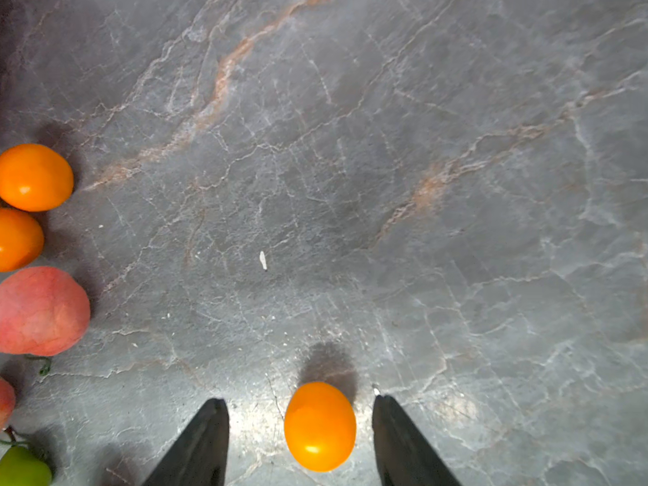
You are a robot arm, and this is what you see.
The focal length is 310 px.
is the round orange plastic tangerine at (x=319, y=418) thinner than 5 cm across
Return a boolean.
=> True
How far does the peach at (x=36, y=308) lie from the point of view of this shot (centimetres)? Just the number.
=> 15
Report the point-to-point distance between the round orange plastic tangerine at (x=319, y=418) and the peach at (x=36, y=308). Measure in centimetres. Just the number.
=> 14
